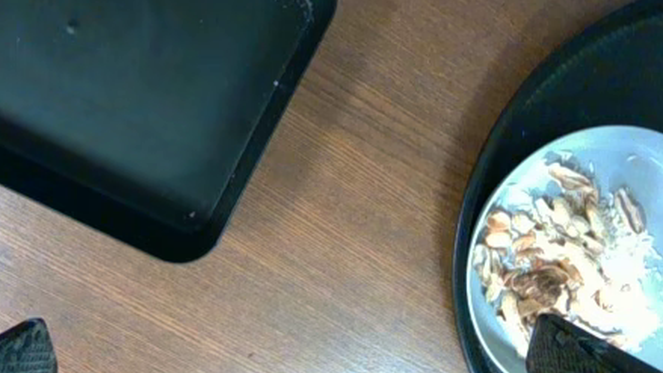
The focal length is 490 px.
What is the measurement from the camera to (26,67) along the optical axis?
0.28 meters

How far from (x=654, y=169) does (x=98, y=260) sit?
1.221ft

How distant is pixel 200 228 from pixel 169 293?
0.05 m

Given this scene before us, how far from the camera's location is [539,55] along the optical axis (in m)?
0.33

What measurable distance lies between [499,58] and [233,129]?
179mm

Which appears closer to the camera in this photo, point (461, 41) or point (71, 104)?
point (71, 104)

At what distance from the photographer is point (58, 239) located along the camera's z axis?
0.30 m

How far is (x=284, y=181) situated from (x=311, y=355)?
12.1 cm

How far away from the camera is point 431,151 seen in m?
0.33

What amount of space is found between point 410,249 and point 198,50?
0.19 meters

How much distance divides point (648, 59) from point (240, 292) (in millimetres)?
312

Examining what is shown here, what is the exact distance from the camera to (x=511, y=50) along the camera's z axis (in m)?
0.33

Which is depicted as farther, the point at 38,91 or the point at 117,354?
the point at 117,354

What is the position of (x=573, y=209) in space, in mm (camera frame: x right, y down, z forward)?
(158, 15, 333)

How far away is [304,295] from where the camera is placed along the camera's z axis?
13.02 inches

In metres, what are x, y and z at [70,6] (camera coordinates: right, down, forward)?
(-0.159, -0.110, 0.283)

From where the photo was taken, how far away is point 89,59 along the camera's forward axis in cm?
28.9

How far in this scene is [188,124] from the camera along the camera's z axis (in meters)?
0.30

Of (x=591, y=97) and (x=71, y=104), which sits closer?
(x=71, y=104)

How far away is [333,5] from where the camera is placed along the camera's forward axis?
0.30m

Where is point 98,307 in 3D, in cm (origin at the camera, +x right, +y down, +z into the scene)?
(-15.3, 7.9, 31.3)
